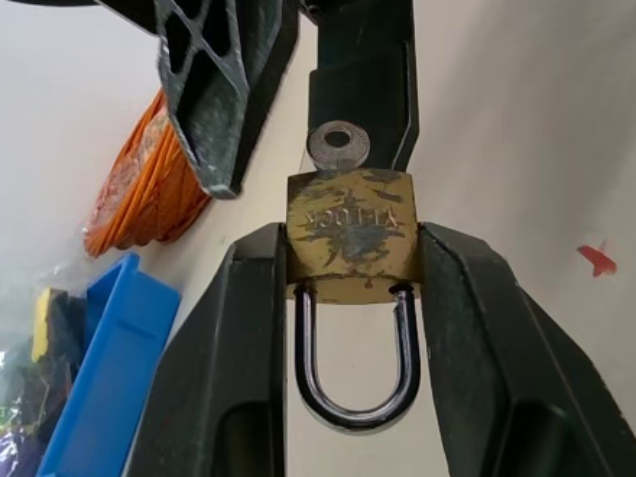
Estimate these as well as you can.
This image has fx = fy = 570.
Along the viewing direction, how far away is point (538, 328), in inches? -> Around 2.7 in
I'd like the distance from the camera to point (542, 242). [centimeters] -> Around 19.2 cm
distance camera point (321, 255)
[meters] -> Around 0.095 m
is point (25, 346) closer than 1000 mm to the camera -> Yes
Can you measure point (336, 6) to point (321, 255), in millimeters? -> Around 94 mm
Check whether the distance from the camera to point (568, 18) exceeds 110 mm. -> Yes
